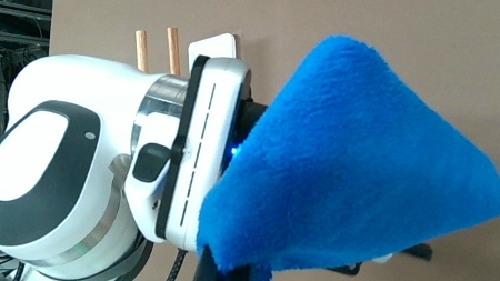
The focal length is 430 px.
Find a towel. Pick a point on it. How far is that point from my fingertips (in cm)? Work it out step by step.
Where the fingertips would meet: at (228, 272), depth ~ 16.4 cm
Towel: at (349, 174), depth ~ 14.6 cm
Forward = object depth - fingertip depth = 14.6 - 16.4 = -1.8 cm
Right of the fingertips ~ 4.2 cm
Down from the fingertips ~ -4.0 cm
Straight-line distance = sqrt(forward**2 + right**2 + down**2) = sqrt((-1.8)**2 + 4.2**2 + (-4.0)**2) = 6.1 cm
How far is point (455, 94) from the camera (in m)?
0.474
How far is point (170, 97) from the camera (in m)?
0.288
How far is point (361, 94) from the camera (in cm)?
14.2
